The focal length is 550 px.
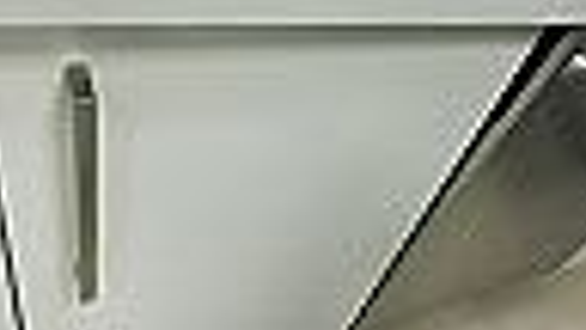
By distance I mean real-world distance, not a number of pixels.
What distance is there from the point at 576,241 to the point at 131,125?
1.05 m

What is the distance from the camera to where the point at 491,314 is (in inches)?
50.50

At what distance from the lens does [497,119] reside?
605mm

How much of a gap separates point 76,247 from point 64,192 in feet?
0.26

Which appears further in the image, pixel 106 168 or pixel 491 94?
pixel 491 94

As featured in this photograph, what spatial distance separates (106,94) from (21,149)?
6.9 cm

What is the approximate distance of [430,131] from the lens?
0.58 meters

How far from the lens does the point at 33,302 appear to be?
54.3 cm

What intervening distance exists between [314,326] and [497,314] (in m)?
0.59

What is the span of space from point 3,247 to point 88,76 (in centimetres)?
19.6

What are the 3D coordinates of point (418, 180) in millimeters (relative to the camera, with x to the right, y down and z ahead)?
(152, 19, 662)

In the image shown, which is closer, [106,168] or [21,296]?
[106,168]

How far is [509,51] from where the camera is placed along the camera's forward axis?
51.8 centimetres

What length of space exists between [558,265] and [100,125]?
1.18 m

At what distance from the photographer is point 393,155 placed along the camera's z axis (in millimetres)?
593

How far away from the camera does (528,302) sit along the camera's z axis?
1.33 m

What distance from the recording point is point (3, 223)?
451mm

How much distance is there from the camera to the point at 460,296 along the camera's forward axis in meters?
1.12

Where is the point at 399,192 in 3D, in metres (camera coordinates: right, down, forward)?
(0.130, 0.033, 0.666)

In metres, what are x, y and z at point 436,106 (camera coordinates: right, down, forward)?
(0.146, -0.059, 0.549)
